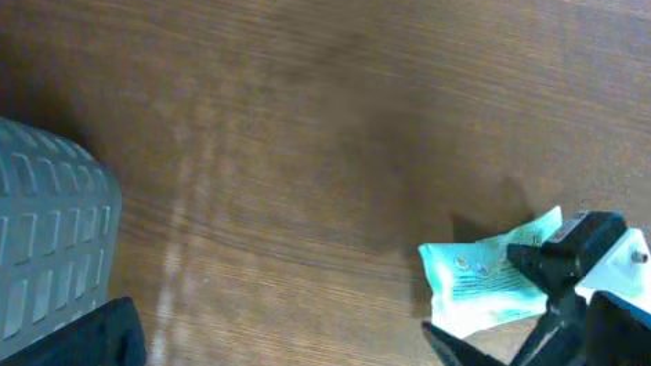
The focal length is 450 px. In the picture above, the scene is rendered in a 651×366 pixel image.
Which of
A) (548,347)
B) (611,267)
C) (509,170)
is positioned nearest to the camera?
(611,267)

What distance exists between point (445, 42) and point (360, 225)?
0.571ft

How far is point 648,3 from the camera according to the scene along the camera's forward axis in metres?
0.37

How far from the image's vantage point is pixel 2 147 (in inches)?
9.42

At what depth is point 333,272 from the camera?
37.6 centimetres

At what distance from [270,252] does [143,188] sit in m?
0.12

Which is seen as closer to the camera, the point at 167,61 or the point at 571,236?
the point at 571,236

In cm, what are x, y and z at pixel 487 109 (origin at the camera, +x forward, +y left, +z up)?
(37.3, -13.9, 6.3)

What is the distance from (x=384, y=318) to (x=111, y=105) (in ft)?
0.94

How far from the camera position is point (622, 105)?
368 millimetres

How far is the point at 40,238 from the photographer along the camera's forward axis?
0.863 feet

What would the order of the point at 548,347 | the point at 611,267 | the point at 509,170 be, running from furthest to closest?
the point at 509,170
the point at 548,347
the point at 611,267

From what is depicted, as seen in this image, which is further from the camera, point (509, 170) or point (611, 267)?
point (509, 170)

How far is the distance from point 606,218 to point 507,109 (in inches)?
7.30

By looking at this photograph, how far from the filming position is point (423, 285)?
0.37 metres

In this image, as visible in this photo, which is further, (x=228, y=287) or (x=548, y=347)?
(x=228, y=287)

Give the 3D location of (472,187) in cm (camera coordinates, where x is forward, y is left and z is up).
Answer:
(37.3, -12.5, -0.4)

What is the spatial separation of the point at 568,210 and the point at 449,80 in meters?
0.15

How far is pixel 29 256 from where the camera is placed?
10.02 inches

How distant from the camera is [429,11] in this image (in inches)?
14.79

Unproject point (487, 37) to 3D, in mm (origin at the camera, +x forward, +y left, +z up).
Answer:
(374, -141, 126)

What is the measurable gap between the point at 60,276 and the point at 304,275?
0.557 feet

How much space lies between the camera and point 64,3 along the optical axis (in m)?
0.39
